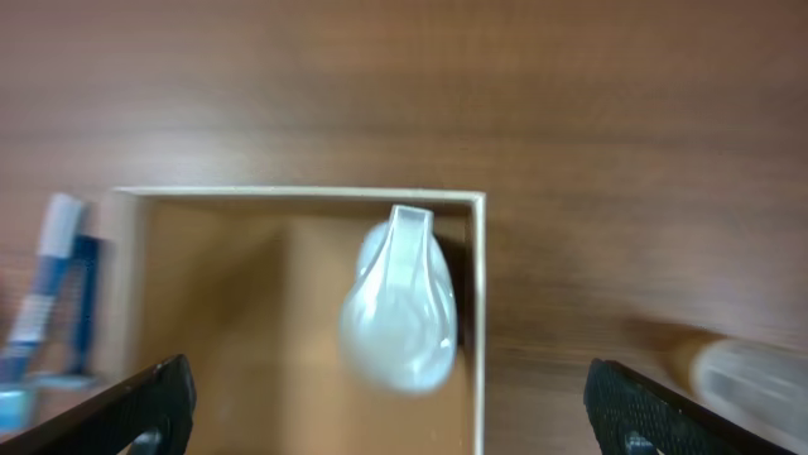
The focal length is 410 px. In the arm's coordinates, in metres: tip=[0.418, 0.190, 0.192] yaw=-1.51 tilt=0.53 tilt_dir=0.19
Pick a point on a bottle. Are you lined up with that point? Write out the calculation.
Bottle: at (399, 311)
Spot straight below the gripper: (409, 343)
Gap right in the picture ≈ -0.002 m
Gap up in the picture ≈ 0.011 m
Picture right, in the arm's axes = (cos(yaw), sin(yaw)) = (cos(-1.51), sin(-1.51)) = (0.061, -0.998)
Picture up, in the arm's axes = (-sin(yaw), cos(yaw)) = (0.998, 0.061)
Move = gap right × picture right + gap up × picture up = -0.002 × (0.061, -0.998) + 0.011 × (0.998, 0.061) = (0.011, 0.003) m
New position = tip + move = (0.418, 0.190) + (0.011, 0.003) = (0.429, 0.193) m
Distance to move = √(0.011² + 0.003²) = 0.011 m
Lined up (within 0.02 m)? 0.011 < 0.02, so yes
